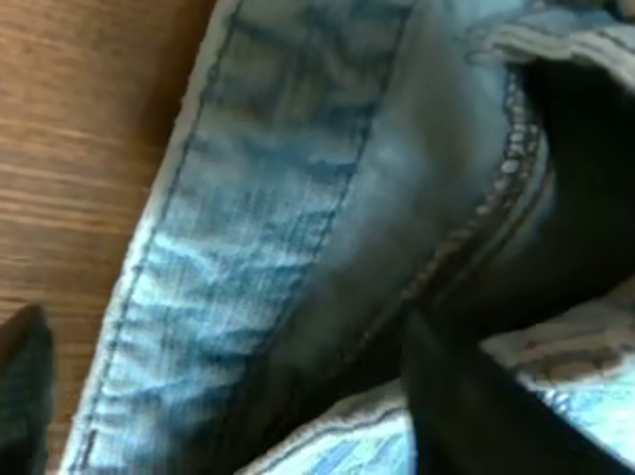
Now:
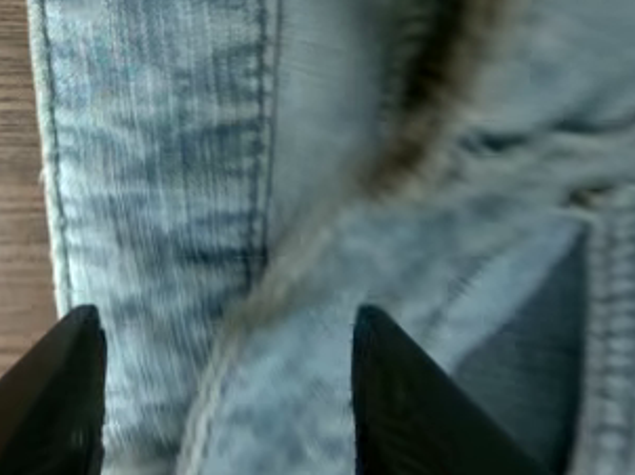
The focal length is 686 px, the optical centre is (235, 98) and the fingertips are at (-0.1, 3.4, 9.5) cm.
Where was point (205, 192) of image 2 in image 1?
[246, 313]
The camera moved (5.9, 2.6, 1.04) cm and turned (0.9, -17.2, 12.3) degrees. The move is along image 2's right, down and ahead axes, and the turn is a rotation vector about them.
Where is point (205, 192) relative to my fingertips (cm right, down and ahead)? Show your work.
Same point in image 1: (246, 313)
Lens distortion: small
With the camera's turn undone = (246, 313) rotated by (-0.9, 17.2, -12.3) degrees = (510, 308)
Shift in x = 510 - 205 = 305 px
Pixels from centre = 510 - 235 = 275 px
Depth = (focal length * move right - pixels from centre * move ahead) / shift = (686 * 5.9 - 275 * 1.04) / 305 = (4047.4 - 286) / 305 = 3761.4 / 305 = 12.3 cm
Right of the camera = (x - centre x) * depth / focal length = (205 - 235) * 12.3 / 686 = -0.5 cm
Down from the camera = (y - centre y) * depth / focal length = (192 - 98) * 12.3 / 686 = 1.7 cm
From the fingertips = (right, down, depth) - fingertips = (-0.5, 1.7, 12.3) - (-0.1, 3.4, 9.5) = (-0.4, -1.7, 2.8) cm
Would closing now pinch that exact spot? no
